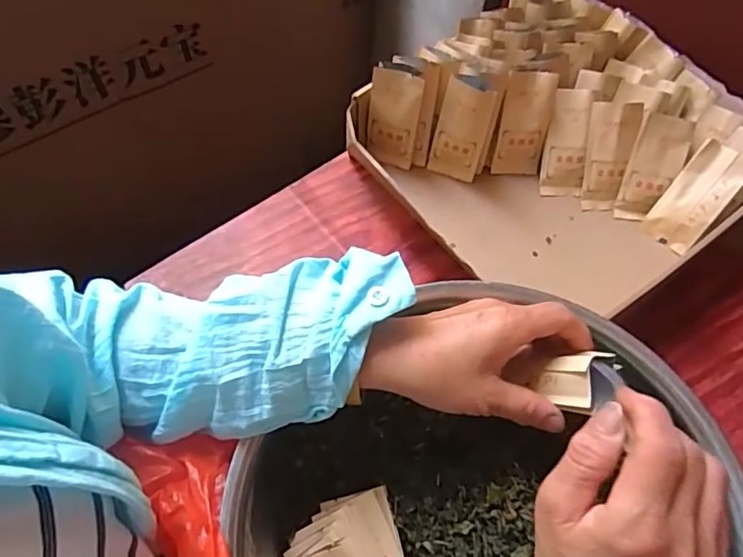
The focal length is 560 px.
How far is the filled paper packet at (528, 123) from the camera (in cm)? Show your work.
Edges: (535, 71), (513, 175)
Physical size ~ 11.0 cm
Size in pixels = sqrt((535 - 513)**2 + (175 - 71)**2) = 106 px
Depth = focal length * physical size / size in pixels = 560 * 11.0 / 106 = 58.1 cm
